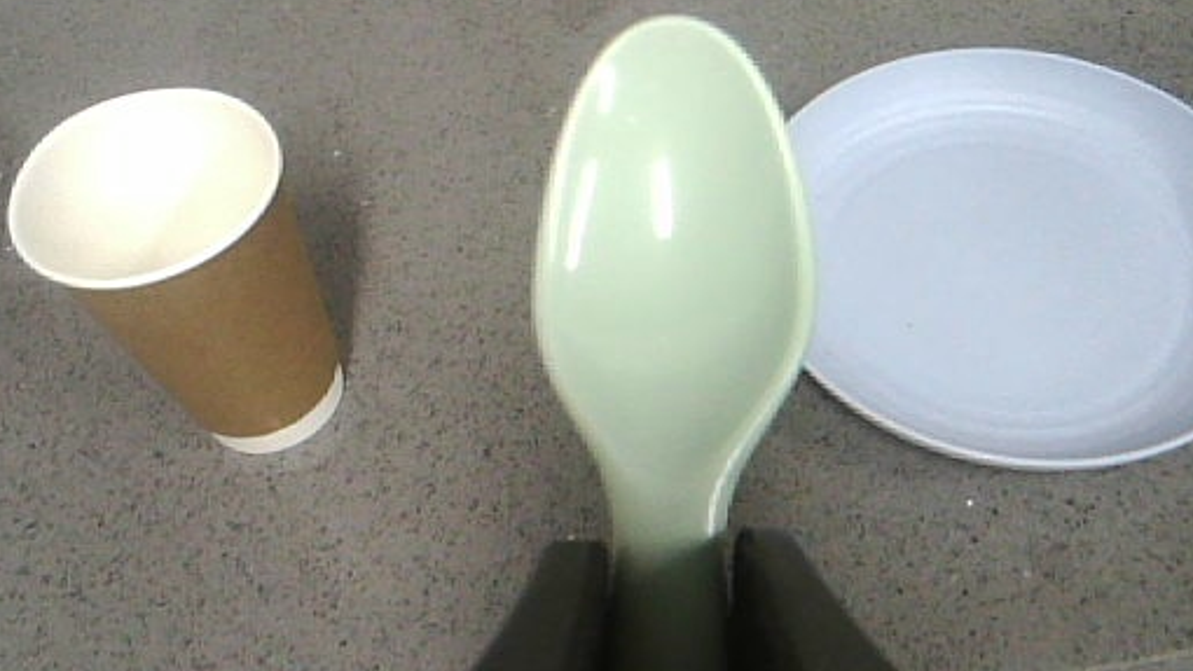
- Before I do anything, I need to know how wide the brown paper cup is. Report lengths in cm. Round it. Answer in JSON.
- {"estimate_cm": 8}
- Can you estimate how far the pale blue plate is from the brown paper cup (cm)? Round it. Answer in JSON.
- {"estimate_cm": 34}
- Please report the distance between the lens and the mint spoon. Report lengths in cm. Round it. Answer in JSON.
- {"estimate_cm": 13}
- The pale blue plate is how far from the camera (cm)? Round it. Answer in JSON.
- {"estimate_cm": 50}
